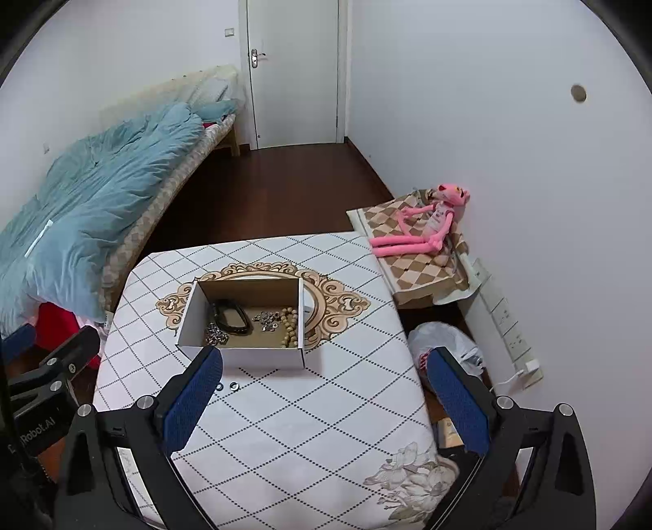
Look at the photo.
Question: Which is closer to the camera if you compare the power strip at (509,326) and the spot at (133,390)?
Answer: the spot at (133,390)

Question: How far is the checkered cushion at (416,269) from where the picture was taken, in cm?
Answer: 80.3 centimeters

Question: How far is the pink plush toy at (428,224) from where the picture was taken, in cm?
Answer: 83.0 centimeters

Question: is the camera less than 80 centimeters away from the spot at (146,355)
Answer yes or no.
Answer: yes

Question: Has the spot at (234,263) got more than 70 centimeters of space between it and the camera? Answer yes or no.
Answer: no

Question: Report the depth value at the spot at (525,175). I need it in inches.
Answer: 17.7 inches

